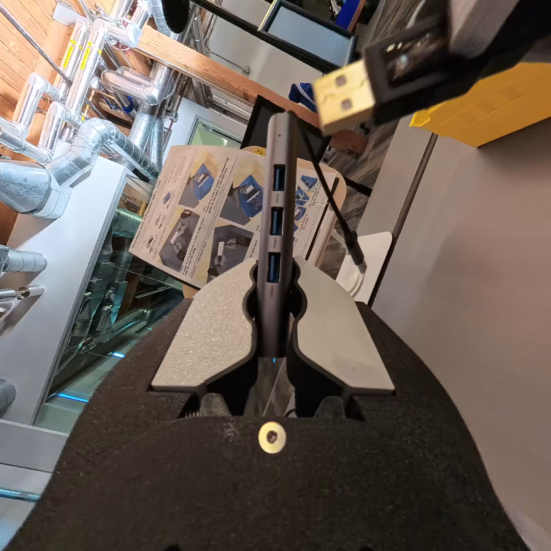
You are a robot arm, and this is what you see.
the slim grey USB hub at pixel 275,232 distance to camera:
9.9 centimeters
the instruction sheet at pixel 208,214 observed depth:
46.0 centimeters
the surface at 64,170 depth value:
216.2 centimeters
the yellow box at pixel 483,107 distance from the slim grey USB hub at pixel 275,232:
33.5 centimeters
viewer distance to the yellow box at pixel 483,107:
26.2 centimeters
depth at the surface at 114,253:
388.6 centimeters
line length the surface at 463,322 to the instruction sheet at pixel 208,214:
43.4 centimeters
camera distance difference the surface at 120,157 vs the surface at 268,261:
278.3 centimeters
